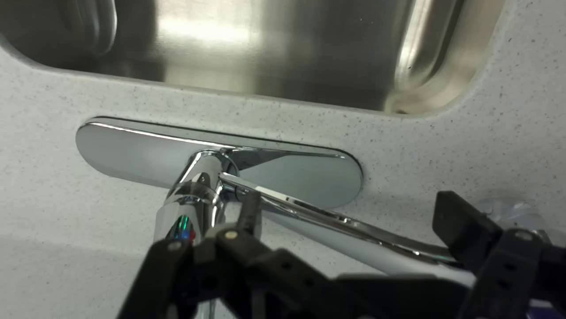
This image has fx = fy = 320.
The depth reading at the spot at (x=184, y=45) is 0.389 m.
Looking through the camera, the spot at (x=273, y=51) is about 0.384 m away.
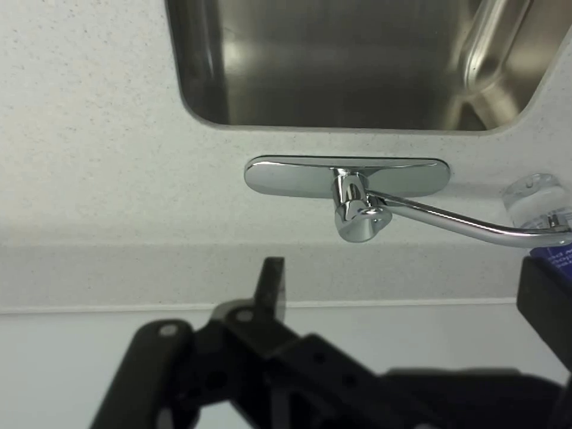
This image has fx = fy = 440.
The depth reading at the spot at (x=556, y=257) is 0.507 m.
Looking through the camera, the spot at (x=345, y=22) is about 0.555 m away.
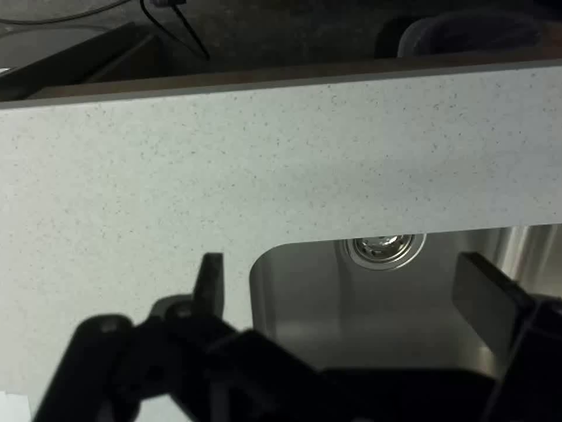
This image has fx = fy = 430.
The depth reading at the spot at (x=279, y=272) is 0.632 m.
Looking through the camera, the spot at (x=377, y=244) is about 0.643 m away.
